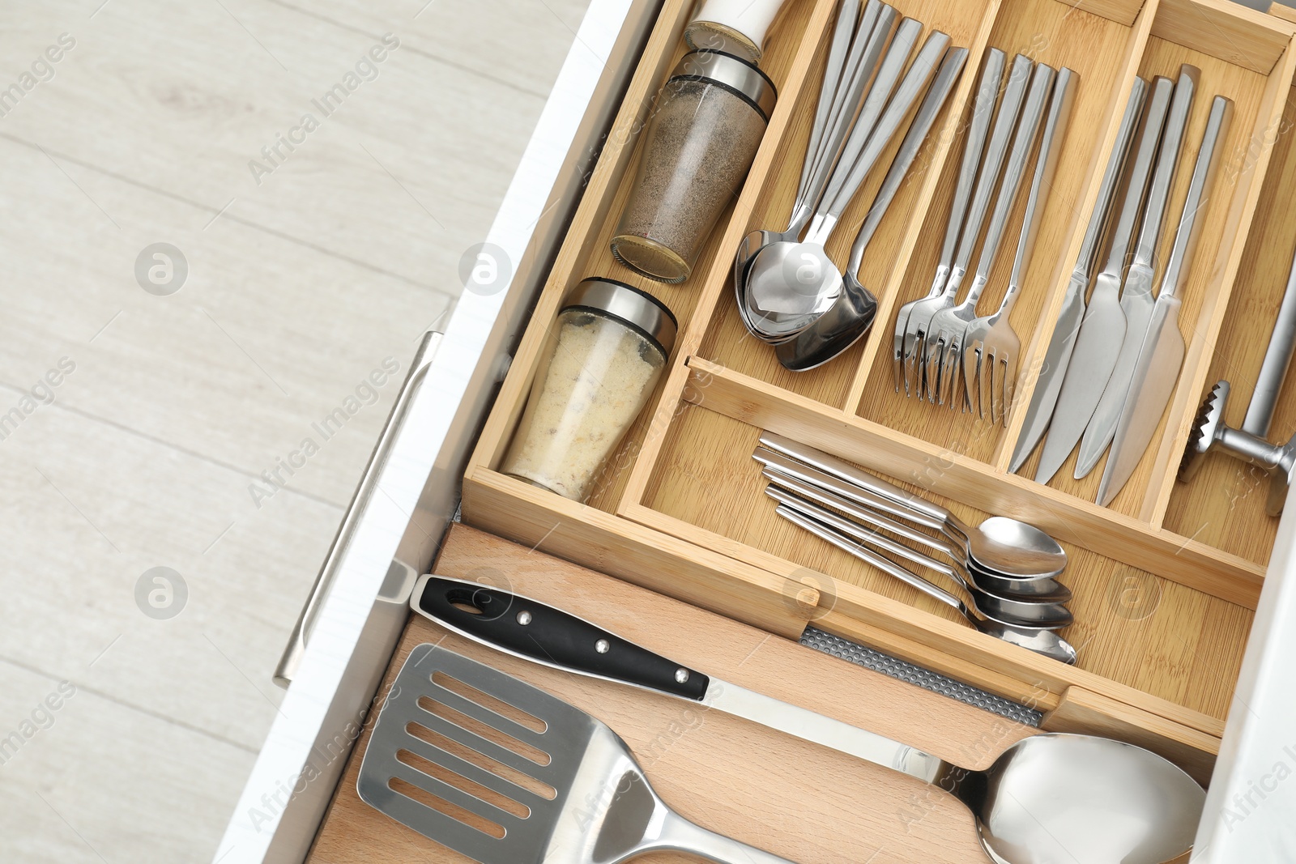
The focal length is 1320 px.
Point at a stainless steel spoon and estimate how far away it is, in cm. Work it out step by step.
Location: (853, 289)
Edges: (807, 369), (959, 48)
Size in pixels = sqrt((959 - 807)^2 + (369 - 48)^2) = 355 px
True size: about 18.4 cm
Depth = focal length * true size / size in pixels = 1320 * 18.4 / 355 = 68.4 cm
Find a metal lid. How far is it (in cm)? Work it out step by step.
Location: (628, 308)
Edges: (577, 285), (677, 329)
Size in pixels = sqrt((677 - 577)^2 + (329 - 285)^2) = 109 px
True size: about 5.3 cm
Depth = focal length * true size / size in pixels = 1320 * 5.3 / 109 = 64.2 cm
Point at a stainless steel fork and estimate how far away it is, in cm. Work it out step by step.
Location: (997, 326)
Edges: (978, 414), (1069, 70)
Size in pixels = sqrt((1069 - 978)^2 + (414 - 70)^2) = 356 px
True size: about 18.6 cm
Depth = focal length * true size / size in pixels = 1320 * 18.6 / 356 = 69.0 cm
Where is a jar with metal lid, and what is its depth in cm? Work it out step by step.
Location: (692, 162)
Edges: (643, 274), (736, 58)
Size in pixels = sqrt((736 - 643)^2 + (274 - 58)^2) = 235 px
True size: about 12.0 cm
Depth = focal length * true size / size in pixels = 1320 * 12.0 / 235 = 67.4 cm
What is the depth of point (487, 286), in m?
0.523
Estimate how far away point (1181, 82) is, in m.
0.737
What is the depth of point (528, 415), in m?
0.650
